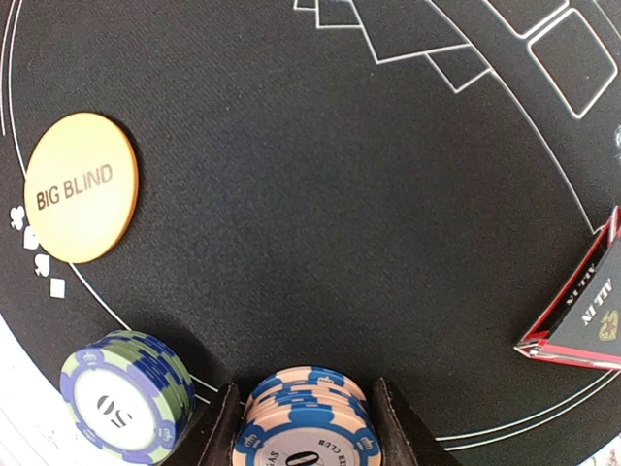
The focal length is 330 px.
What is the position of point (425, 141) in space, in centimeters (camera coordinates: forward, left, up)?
(9.0, -3.6, 2.6)

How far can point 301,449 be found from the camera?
73mm

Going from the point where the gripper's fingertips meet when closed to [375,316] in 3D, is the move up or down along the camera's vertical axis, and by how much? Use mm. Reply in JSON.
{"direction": "up", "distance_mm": 27}

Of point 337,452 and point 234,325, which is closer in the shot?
point 337,452

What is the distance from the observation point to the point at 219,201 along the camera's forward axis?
0.092 metres

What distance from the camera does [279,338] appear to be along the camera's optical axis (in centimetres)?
9.4

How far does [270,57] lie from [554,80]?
3.92 inches

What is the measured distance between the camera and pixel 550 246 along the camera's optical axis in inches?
3.56

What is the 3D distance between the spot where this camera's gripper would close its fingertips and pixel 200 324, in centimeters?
4.0

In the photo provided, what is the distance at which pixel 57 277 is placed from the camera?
9.5 centimetres

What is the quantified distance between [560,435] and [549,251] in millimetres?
85

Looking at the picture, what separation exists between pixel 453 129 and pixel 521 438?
0.119 metres

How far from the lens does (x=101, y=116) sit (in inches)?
3.50

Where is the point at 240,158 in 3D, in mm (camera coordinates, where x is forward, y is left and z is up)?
(92, 18, 20)

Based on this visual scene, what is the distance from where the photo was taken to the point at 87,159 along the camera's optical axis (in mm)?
89

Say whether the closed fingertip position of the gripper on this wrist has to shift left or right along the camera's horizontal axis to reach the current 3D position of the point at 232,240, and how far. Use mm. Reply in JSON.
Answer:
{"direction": "left", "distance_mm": 21}

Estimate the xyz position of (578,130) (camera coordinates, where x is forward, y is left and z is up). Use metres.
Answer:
(0.088, -0.099, 0.036)

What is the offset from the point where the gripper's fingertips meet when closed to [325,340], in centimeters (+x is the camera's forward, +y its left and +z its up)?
(0.0, -0.6, 2.0)

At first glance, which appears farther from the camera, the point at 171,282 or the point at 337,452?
the point at 171,282

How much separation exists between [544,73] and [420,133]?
2.29 inches

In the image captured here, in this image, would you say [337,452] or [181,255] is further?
[181,255]

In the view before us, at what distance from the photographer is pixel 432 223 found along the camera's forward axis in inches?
3.59

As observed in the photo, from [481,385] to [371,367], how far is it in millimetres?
41

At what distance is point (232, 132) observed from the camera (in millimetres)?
91

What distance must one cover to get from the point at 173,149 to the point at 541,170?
0.117 m
